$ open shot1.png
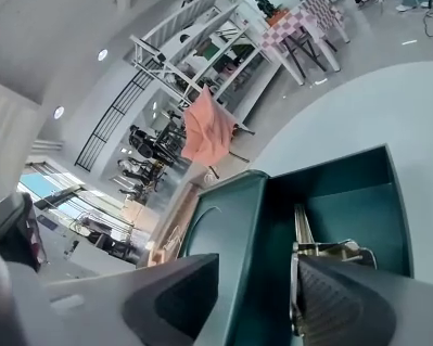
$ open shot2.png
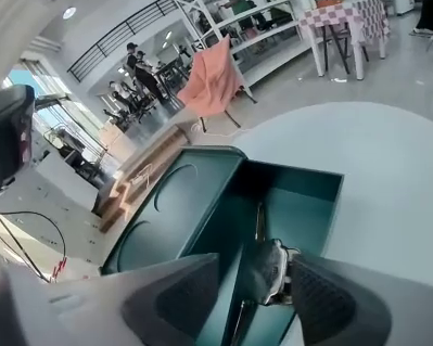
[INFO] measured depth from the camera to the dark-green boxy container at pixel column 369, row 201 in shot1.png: 0.12 meters
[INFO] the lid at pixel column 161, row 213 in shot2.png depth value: 0.24 meters
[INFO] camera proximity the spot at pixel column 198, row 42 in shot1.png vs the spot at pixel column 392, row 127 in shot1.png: the spot at pixel column 392, row 127 in shot1.png
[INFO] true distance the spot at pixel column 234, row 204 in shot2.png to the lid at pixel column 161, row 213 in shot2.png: 0.11 meters
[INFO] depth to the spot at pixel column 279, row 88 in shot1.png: 2.20 meters
